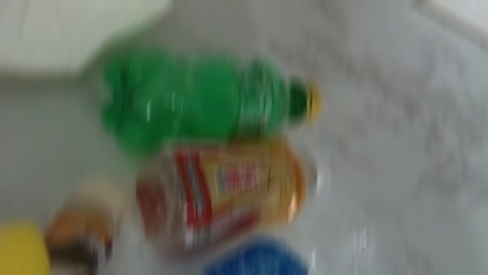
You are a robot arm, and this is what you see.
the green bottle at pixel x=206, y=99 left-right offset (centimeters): 6 to the left
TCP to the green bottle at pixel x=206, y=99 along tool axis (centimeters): 19
